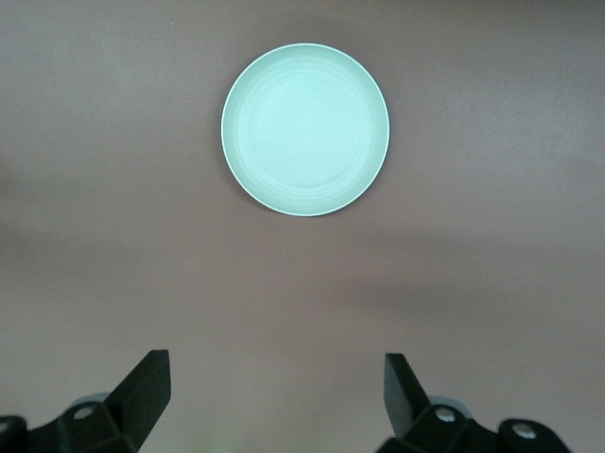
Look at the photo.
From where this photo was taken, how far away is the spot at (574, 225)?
It's about 55.9 cm away.
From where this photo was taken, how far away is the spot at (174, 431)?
It's about 62.2 cm away.
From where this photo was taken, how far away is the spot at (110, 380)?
It's about 59.4 cm away.
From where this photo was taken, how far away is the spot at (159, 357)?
It's about 14.2 cm away.
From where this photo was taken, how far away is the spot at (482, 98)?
It's about 51.0 cm away.
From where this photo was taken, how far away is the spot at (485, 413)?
It's about 63.5 cm away.
